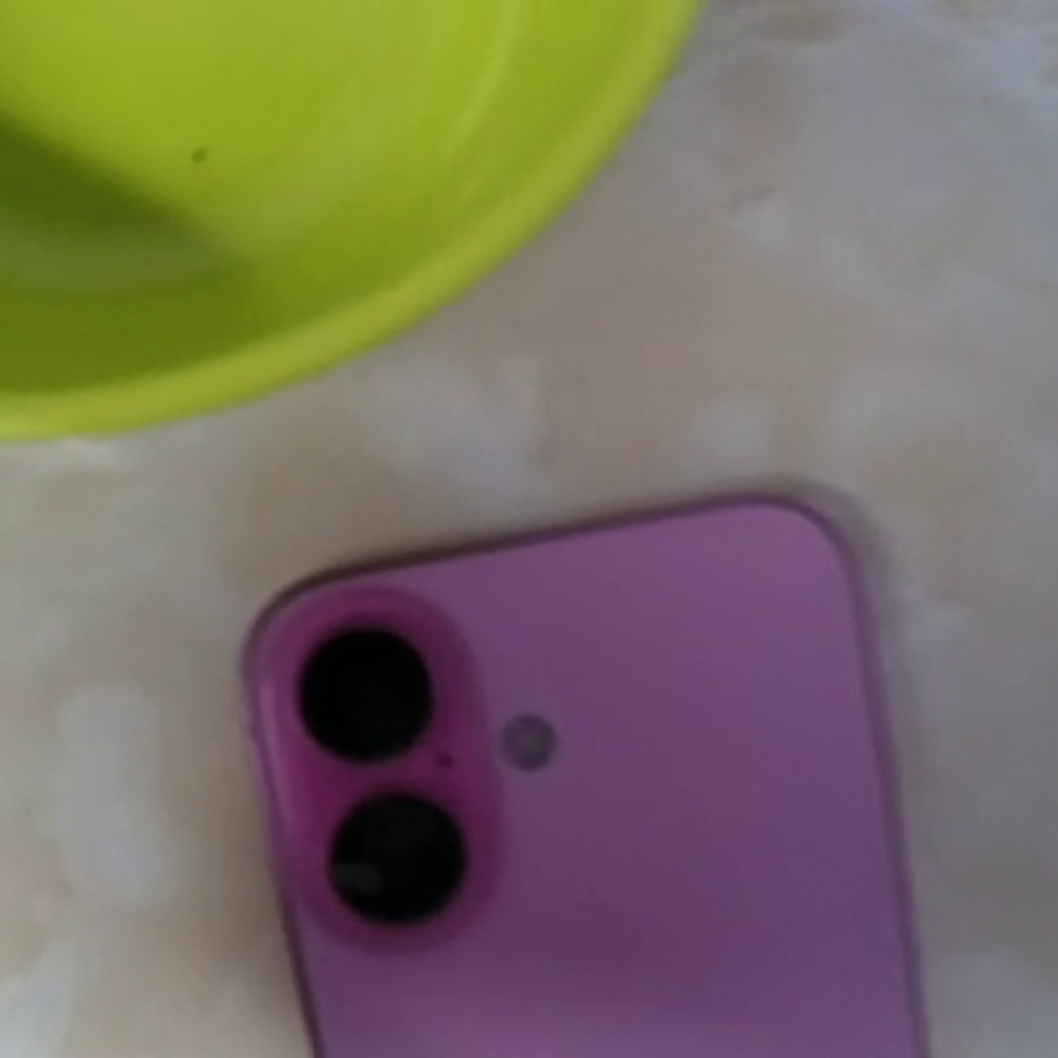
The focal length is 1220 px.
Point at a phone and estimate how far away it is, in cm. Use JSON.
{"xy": [573, 767], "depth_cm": 13.2}
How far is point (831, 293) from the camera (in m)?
0.143
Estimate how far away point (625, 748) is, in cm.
13.3
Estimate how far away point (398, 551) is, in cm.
13.7
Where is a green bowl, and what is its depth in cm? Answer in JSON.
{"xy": [10, 216], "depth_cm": 12.3}
